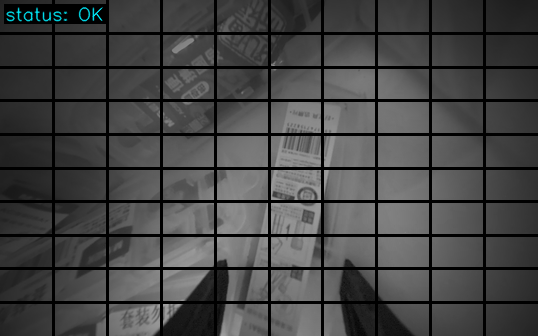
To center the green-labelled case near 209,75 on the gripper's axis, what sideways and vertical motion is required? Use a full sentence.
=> To point right at the green-labelled case near 209,75, I need to shift 4 cm to the left and 8 cm up.
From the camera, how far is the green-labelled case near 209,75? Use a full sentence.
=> The camera is separated from the green-labelled case near 209,75 by 10 cm.
